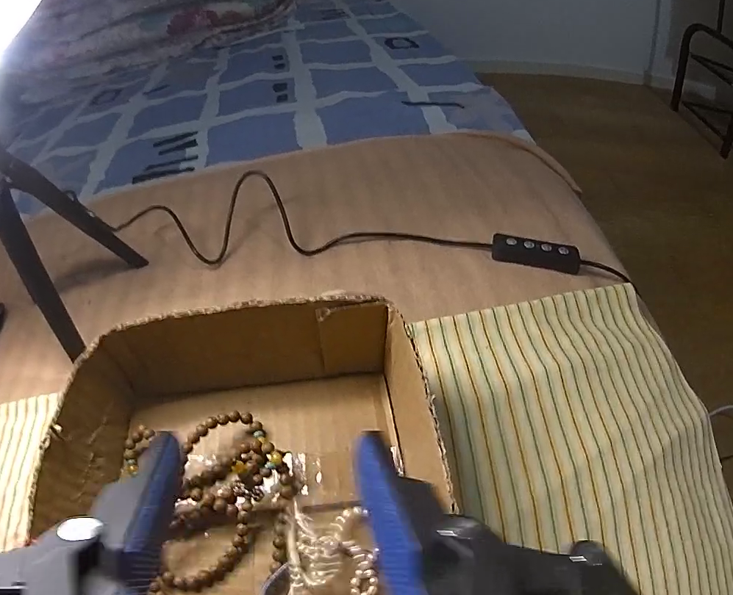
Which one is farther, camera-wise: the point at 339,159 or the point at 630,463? The point at 339,159 is further.
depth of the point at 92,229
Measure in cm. The camera is 30.1 centimetres from the point at 92,229.
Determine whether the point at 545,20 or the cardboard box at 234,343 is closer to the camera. The cardboard box at 234,343 is closer to the camera.
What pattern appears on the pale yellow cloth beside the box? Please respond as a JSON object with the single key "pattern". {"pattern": "stripes"}
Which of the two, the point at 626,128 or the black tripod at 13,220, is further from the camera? It's the point at 626,128.
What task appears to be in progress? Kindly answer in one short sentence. The gripper appears to be picking up or placing beaded jewellery in a box.
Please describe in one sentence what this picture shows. A gripper is positioned over an open cardboard box containing beaded strands, with a cloth, a black cable with a button controller, and a blue patterned fabric nearby.
